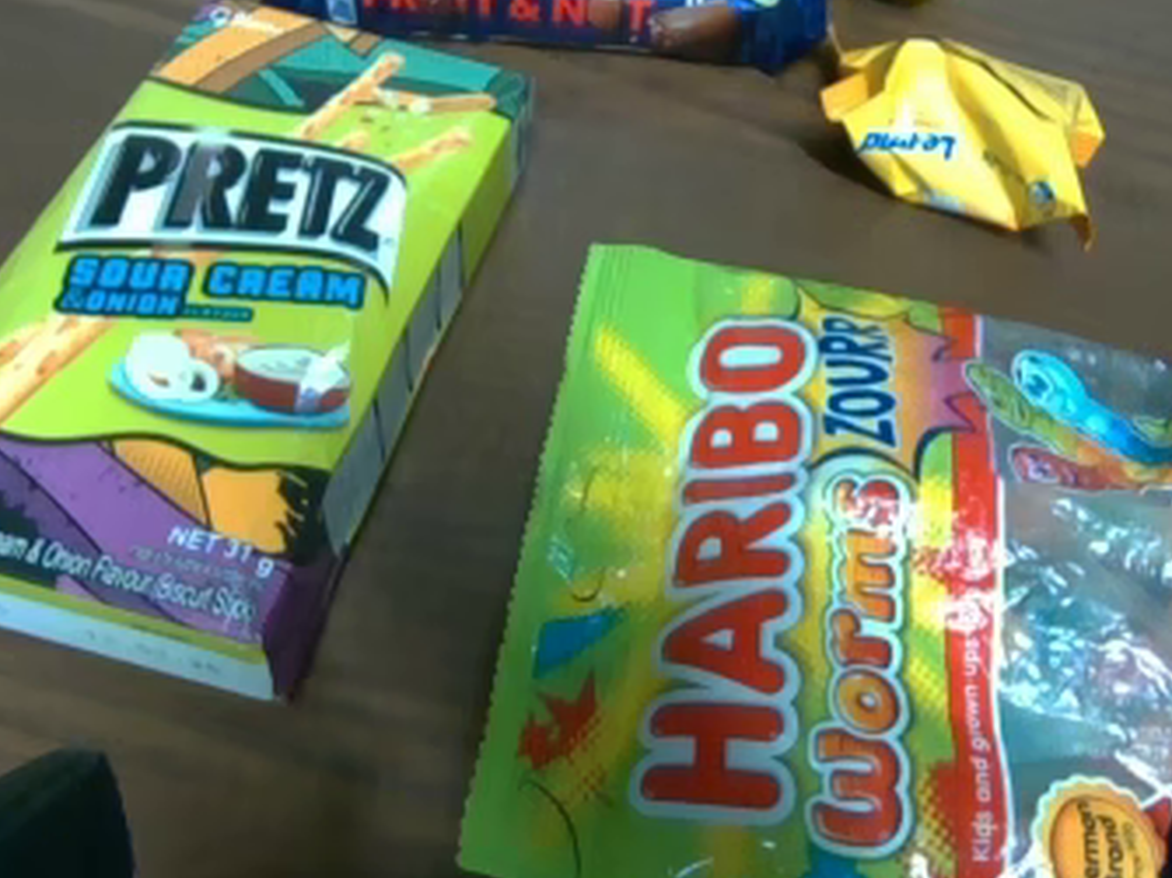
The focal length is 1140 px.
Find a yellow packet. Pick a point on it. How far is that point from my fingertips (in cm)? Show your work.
Where the fingertips would meet: pixel (626, 817), depth ≈ 9.5 cm
Yellow packet: pixel (974, 134), depth ≈ 27.6 cm
Ahead = object depth - fingertip depth = 27.6 - 9.5 = 18.1 cm
Right of the fingertips ≈ 8.3 cm
Down from the fingertips ≈ -10.2 cm
Straight-line distance = √(ahead² + right² + down²) = √(18.1² + 8.3² + (-10.2)²) = 22.4 cm
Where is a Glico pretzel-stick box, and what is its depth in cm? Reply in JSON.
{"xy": [106, 487], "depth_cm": 18.5}
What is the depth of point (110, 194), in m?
0.219
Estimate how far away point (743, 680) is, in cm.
19.8
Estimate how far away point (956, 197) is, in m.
0.282
